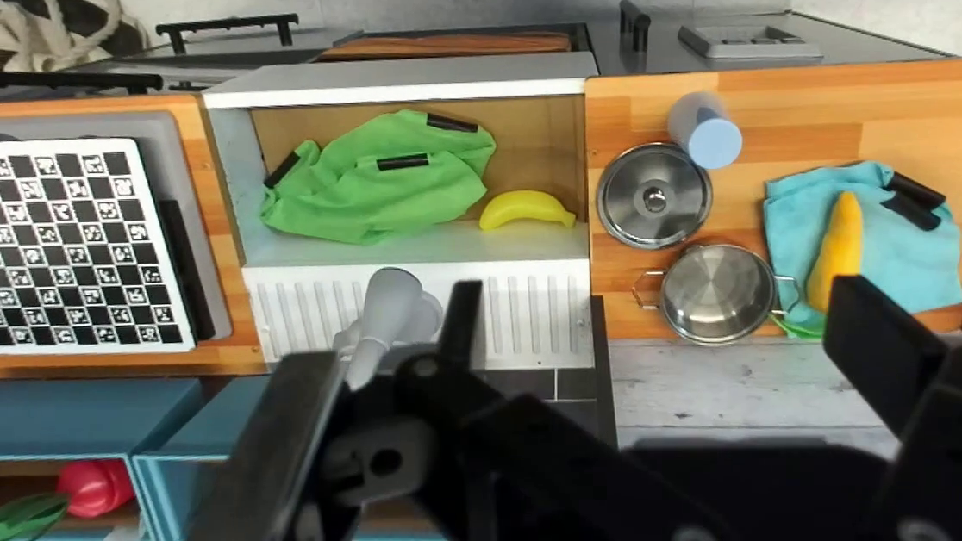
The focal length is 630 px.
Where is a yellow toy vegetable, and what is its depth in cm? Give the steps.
Position in the image: (840, 245)
Endpoints: (821, 311), (858, 204)
Span in pixels = √((858 - 821)² + (311 - 204)²) = 113 px
Real span ≈ 9.3 cm
Depth = focal length · real span / span in pixels = 630 · 9.3 / 113 = 51.8 cm
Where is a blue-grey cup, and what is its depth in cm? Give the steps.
Position in the image: (707, 135)
Endpoints: (680, 146), (728, 116)
Span in pixels = √((728 - 680)² + (146 - 116)²) = 57 px
Real span ≈ 4.0 cm
Depth = focal length · real span / span in pixels = 630 · 4.0 / 57 = 44.2 cm
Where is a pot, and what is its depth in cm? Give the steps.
Position in the image: (719, 295)
Endpoints: (692, 246), (741, 337)
Span in pixels = √((741 - 692)² + (337 - 246)²) = 103 px
Real span ≈ 9.2 cm
Depth = focal length · real span / span in pixels = 630 · 9.2 / 103 = 56.3 cm
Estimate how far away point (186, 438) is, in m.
0.489
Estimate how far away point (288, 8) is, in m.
1.049
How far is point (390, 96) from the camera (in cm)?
56.1
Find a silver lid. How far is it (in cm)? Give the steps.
Position in the image: (634, 209)
Endpoints: (598, 215), (709, 178)
Span in pixels = √((709 - 598)² + (215 - 178)²) = 117 px
Real span ≈ 9.9 cm
Depth = focal length · real span / span in pixels = 630 · 9.9 / 117 = 53.3 cm
